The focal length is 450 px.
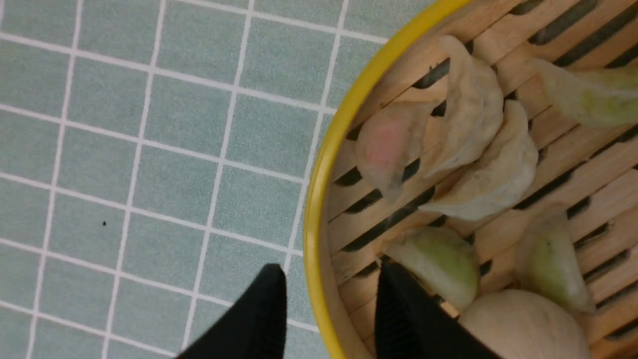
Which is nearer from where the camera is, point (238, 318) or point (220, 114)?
point (238, 318)

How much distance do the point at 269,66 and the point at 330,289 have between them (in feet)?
0.371

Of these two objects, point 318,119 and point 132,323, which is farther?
point 132,323

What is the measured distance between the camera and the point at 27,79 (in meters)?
0.245

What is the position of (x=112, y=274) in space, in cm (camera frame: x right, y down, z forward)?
(-11.6, 5.0, 25.2)

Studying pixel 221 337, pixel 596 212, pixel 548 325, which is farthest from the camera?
pixel 596 212

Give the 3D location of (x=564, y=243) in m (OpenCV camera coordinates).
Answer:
(0.097, 0.023, 0.180)

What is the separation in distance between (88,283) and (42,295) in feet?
0.100

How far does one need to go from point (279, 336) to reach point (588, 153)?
15.7 cm

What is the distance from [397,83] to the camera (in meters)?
0.194

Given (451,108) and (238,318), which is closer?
(238,318)

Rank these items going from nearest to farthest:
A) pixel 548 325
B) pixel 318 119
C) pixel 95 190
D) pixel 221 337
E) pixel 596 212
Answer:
1. pixel 221 337
2. pixel 548 325
3. pixel 596 212
4. pixel 318 119
5. pixel 95 190

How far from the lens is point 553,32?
187mm

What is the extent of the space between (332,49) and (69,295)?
0.201 m

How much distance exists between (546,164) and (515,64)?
44 millimetres

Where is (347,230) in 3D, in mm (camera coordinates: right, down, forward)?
(12, 21, 207)

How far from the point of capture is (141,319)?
25.3 centimetres

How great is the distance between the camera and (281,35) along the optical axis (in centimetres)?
22.2

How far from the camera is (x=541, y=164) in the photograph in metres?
0.193

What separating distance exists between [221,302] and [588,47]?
0.695 feet

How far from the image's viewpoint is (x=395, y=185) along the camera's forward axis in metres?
0.196

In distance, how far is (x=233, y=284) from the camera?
0.243 metres

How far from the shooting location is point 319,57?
22.0cm
